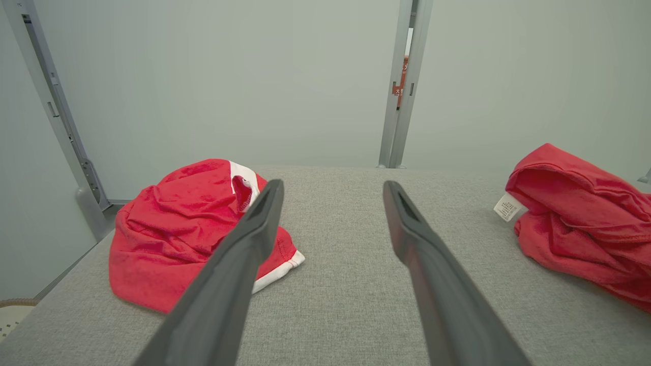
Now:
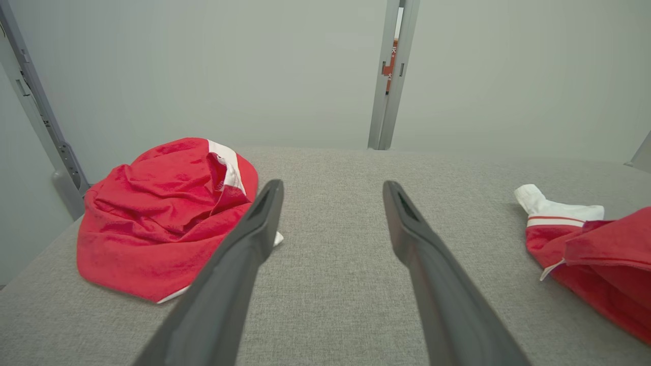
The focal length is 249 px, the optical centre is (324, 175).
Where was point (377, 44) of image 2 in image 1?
[387, 65]
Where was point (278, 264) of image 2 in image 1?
[300, 284]
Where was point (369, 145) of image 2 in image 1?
[380, 163]
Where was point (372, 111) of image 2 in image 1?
[382, 128]
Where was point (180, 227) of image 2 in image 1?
[208, 248]
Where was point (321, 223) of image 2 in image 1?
[339, 244]
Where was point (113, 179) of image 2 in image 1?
[143, 199]
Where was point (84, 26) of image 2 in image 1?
[110, 50]
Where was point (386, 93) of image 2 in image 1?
[397, 109]
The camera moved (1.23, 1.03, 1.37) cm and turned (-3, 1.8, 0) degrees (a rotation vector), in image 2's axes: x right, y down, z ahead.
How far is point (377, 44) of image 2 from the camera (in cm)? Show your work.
Same point in image 1: (387, 65)
Lens distortion: small
Corrected for the turn = (387, 65) rotated by (3, -1.8, 0) degrees = (380, 50)
Disparity in y = 50 - 44 = 6 px, too small to triangulate
Depth by eye ≈ 65.5 cm
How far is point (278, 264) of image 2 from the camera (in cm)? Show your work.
Same point in image 1: (300, 284)
Lens distortion: small
Corrected for the turn = (300, 284) rotated by (3, -1.8, 0) degrees = (293, 269)
Disparity in x = 293 - 278 = 15 px
Pixels from centre = 293 - 324 = -31 px
Depth = (focal length * move right - pixels from centre * move ahead) / disparity = (249 * 1.23 - (-31) * 1.37) / 15 = (306.27 - (-42.47)) / 15 = 348.74 / 15 = 23.2 cm
